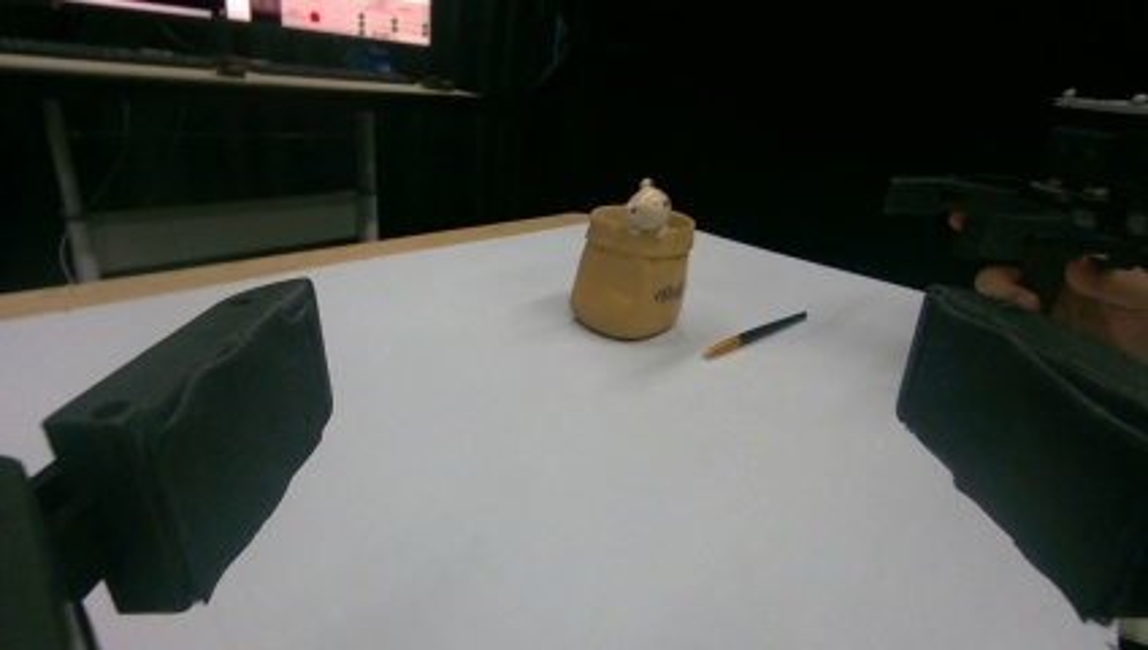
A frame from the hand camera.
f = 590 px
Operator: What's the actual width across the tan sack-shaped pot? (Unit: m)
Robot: 0.079 metres
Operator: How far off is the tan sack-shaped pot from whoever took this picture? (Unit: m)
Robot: 0.391 metres
